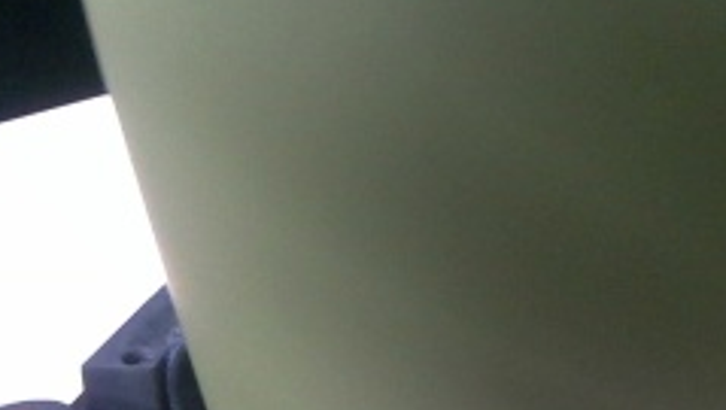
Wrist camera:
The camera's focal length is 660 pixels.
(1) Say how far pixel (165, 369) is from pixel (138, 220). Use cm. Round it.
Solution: Around 37 centimeters.
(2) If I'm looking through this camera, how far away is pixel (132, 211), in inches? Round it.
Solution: Maybe 17 inches.
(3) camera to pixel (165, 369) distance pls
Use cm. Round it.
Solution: Around 7 centimeters.
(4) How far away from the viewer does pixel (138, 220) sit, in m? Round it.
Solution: It's 0.42 meters away.
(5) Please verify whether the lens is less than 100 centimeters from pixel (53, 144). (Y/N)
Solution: Y
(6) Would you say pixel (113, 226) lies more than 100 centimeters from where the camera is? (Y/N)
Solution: N
